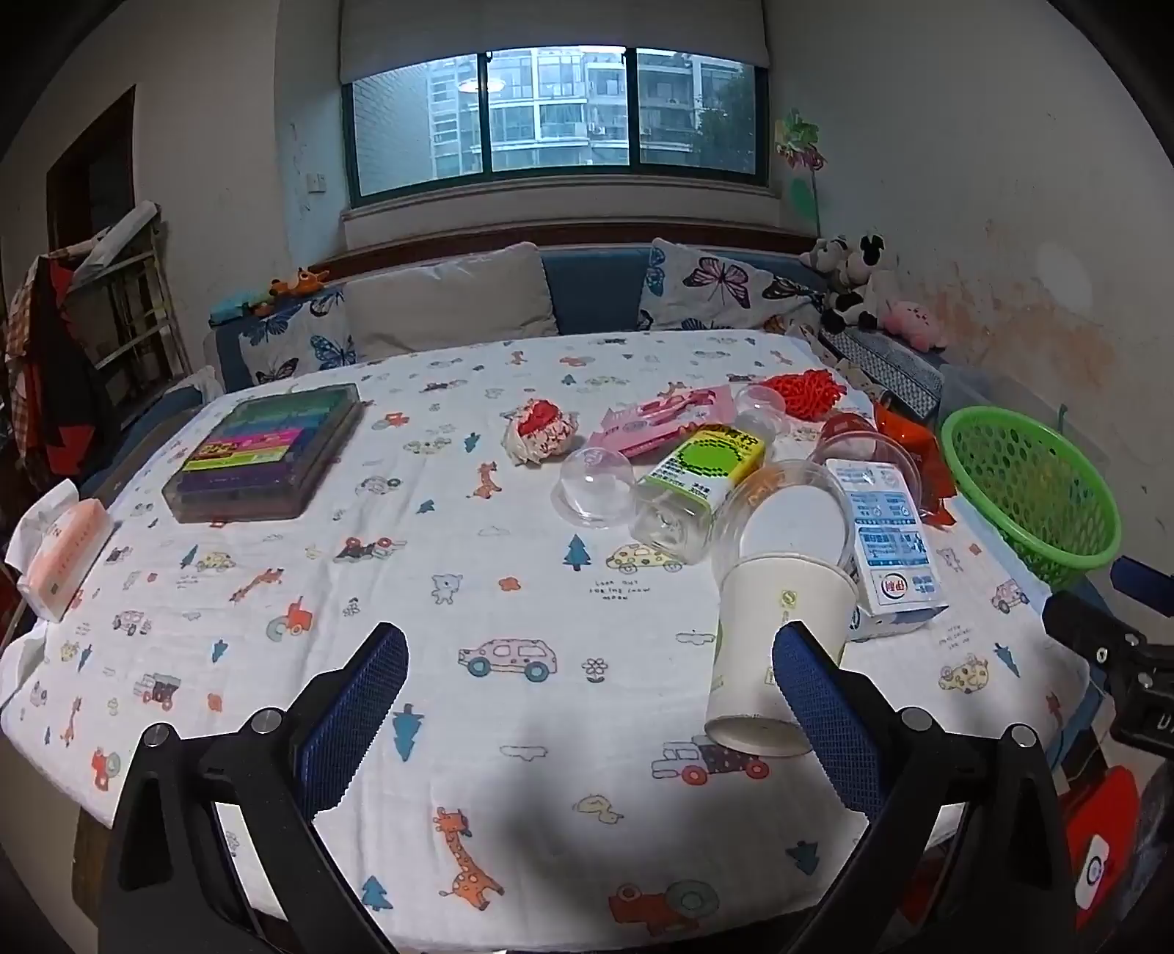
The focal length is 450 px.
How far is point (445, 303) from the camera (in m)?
1.11
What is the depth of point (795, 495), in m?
0.25
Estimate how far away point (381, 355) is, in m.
1.12
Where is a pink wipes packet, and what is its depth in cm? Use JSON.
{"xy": [637, 428], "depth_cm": 36.1}
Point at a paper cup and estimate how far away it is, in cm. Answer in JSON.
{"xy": [772, 591], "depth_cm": 19.1}
